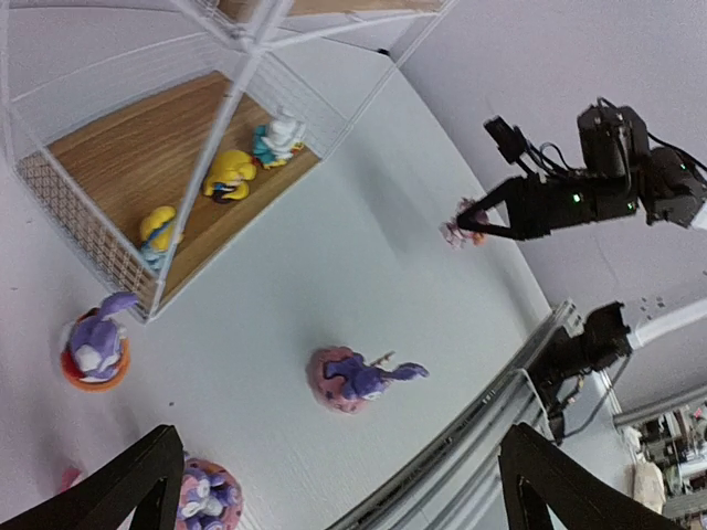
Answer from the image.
**If the image were rotated by two quarter turns, would the figurine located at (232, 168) sit on the right or left?
[A] right
[B] left**
[A]

**Tap the figurine on its right side, camera view. Does the figurine end up closer or farther, relative to the round pink toy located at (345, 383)?
[A] farther
[B] closer**
[A]

**Picture a shutter sliding down over the image from the top. Which gets covered first: the round pink toy or the figurine?
[A] the figurine
[B] the round pink toy**
[A]

